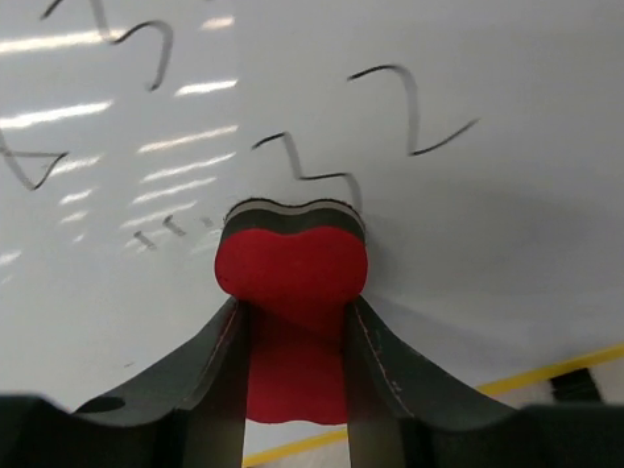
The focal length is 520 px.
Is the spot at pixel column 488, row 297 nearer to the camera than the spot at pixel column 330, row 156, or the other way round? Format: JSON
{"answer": "spot at pixel column 330, row 156"}
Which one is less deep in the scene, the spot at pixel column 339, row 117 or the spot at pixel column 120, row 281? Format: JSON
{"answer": "spot at pixel column 339, row 117"}
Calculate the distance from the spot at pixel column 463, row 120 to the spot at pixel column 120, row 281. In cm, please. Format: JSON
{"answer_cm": 10.9}
